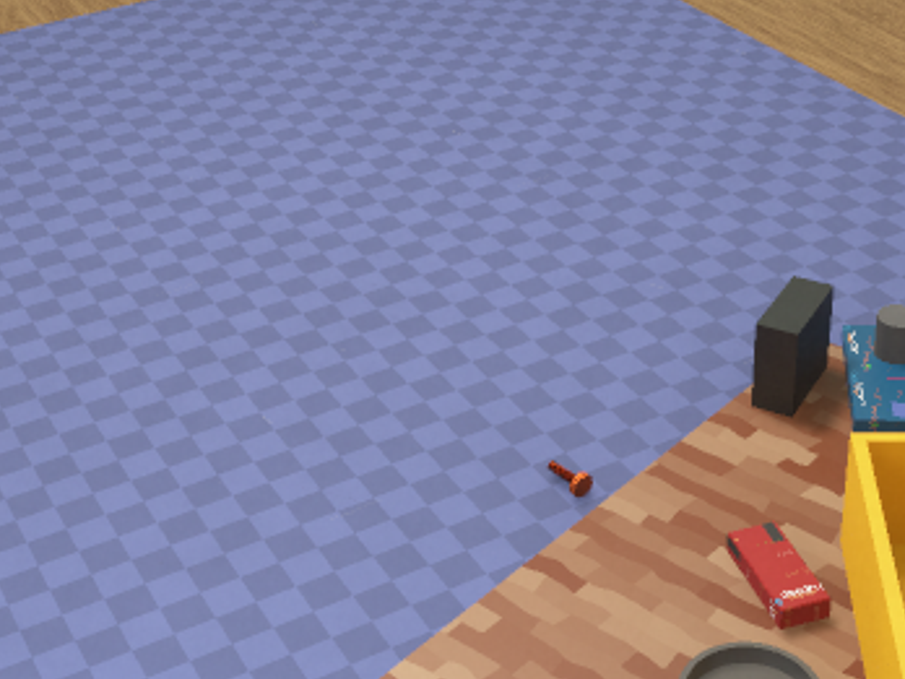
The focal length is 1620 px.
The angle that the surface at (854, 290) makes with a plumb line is 90 degrees.
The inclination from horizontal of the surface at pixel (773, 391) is 90 degrees.
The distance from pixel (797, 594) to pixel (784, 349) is 17.6 cm.
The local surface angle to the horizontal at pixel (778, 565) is 0 degrees.
